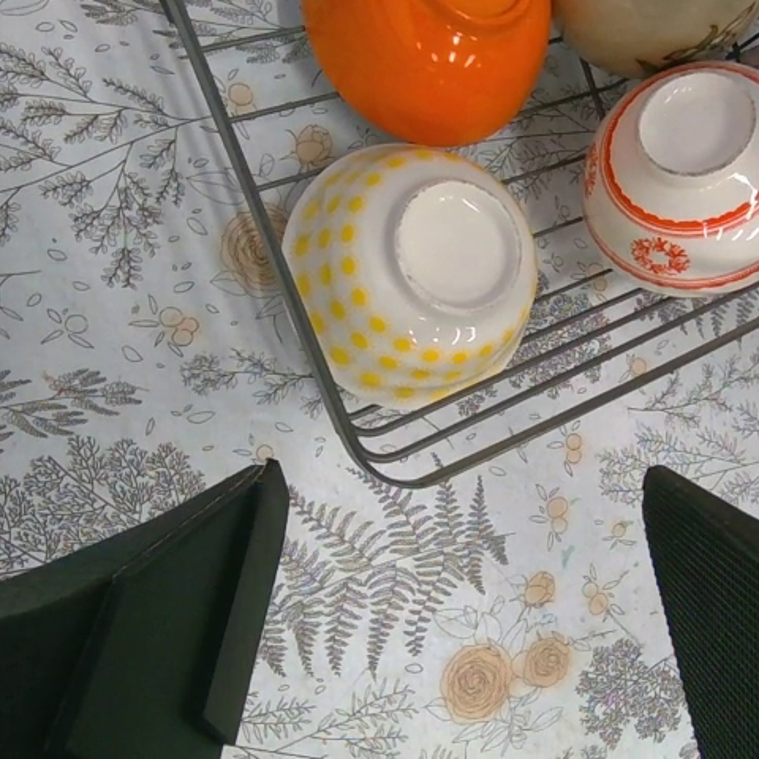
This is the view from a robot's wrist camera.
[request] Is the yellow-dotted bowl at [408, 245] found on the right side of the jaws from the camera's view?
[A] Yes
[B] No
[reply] B
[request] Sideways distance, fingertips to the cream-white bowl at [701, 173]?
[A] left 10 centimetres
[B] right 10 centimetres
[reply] B
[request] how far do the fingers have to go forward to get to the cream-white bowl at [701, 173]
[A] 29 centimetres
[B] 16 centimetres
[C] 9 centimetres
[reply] B
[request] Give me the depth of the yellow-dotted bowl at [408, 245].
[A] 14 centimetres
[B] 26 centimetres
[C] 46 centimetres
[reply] B
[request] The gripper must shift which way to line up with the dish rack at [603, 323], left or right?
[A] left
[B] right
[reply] B
